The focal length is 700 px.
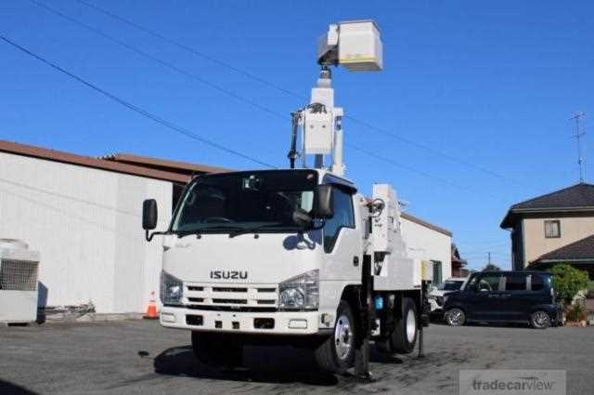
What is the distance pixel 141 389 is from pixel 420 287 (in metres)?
6.31

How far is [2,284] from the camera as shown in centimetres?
1605

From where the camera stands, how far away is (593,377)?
10.0 metres

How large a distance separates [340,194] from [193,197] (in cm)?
190

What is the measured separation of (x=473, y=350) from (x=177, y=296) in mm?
7543

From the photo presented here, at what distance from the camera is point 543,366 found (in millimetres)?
11359

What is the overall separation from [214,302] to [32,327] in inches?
384

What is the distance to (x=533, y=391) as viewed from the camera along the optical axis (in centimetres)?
851

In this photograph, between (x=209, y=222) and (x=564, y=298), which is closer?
(x=209, y=222)

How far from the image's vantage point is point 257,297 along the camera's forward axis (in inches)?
316

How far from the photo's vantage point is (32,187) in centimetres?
1809

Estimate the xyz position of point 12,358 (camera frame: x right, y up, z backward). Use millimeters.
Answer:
(-4200, -2371, -10383)

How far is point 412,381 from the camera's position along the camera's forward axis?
30.6ft

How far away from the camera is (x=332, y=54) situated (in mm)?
12992

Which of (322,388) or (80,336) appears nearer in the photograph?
(322,388)

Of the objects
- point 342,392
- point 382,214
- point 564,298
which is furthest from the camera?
point 564,298

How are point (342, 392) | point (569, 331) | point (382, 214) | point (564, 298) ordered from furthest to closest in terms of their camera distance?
point (564, 298), point (569, 331), point (382, 214), point (342, 392)

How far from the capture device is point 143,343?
13531mm

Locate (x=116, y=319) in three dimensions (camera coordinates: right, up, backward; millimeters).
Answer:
(-5070, -3415, -19750)

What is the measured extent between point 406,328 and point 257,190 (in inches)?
186

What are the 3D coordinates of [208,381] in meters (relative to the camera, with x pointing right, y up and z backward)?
(-1.11, -2.30, -8.81)

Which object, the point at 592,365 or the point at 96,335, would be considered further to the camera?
the point at 96,335

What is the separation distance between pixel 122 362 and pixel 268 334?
11.6ft
